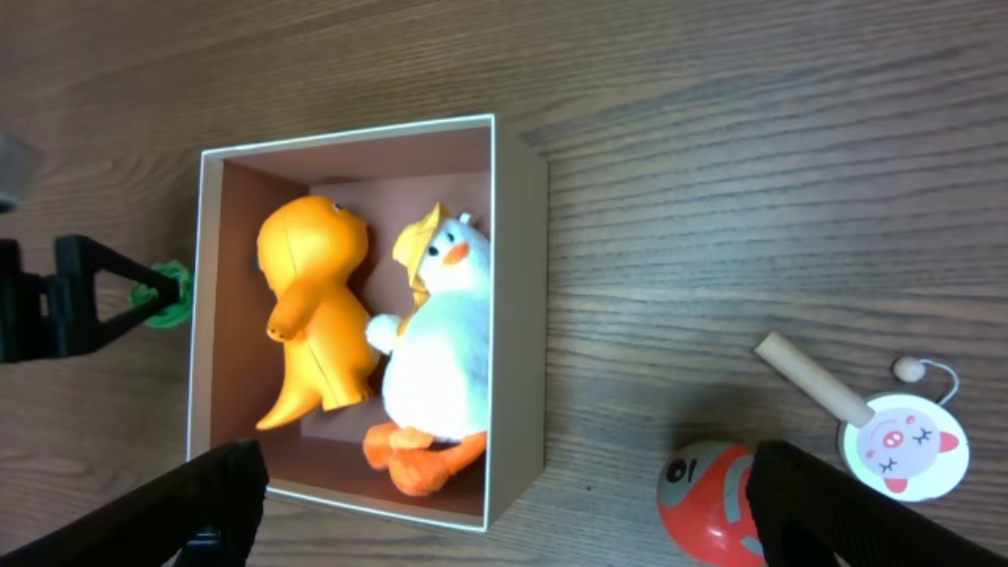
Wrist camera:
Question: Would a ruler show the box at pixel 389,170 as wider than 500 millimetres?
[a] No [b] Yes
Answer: [a]

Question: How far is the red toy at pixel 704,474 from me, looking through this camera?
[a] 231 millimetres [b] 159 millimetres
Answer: [a]

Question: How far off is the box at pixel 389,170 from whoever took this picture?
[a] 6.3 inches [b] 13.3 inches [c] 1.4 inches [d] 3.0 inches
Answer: [b]

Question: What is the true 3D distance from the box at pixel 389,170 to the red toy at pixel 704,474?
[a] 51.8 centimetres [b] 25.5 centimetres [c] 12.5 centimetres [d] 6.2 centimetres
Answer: [b]

